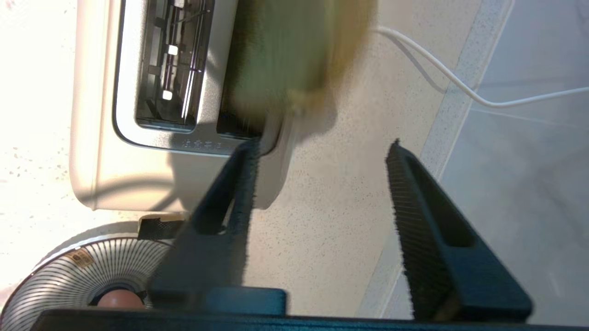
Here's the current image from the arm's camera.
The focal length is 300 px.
Point [107, 236] appears at a camera distance of 0.298 metres.
The camera sees point [187, 93] at a depth of 0.161 metres.
The camera's distance to point [324, 301] is greater than its distance to point [386, 25] by 0.143 metres.
Point [134, 243] sits 0.324 metres from the camera.
